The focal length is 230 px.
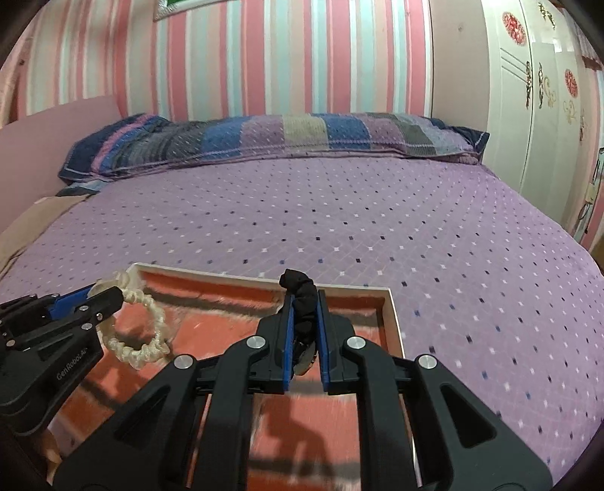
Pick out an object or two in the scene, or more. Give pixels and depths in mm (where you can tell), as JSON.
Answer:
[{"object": "tray", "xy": [393, 313], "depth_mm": 206}, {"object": "black scrunchie", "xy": [304, 302], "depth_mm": 105}, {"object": "cream scrunchie", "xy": [140, 339]}]

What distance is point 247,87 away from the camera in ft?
3.946

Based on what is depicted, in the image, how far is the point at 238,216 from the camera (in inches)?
16.99

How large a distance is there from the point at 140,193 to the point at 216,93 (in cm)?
98.7

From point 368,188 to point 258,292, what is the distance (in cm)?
41.1

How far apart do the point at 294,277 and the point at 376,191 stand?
478 millimetres

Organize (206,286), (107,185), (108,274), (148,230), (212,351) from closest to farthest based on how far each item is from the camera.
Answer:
(212,351) < (206,286) < (108,274) < (148,230) < (107,185)

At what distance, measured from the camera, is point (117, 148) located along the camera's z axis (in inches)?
32.74

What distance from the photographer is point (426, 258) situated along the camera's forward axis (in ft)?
1.046

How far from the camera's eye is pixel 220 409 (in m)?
0.043

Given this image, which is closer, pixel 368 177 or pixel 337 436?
pixel 337 436

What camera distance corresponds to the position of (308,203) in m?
0.478

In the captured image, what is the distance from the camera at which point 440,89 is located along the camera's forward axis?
107.3 centimetres

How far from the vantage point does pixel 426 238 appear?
1.194 ft

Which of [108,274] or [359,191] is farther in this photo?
[359,191]

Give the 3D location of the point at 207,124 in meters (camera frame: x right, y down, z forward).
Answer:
(-0.470, -0.582, 1.004)

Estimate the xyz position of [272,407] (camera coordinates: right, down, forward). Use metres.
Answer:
(-0.024, 0.140, 0.158)

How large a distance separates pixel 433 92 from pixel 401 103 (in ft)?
0.905
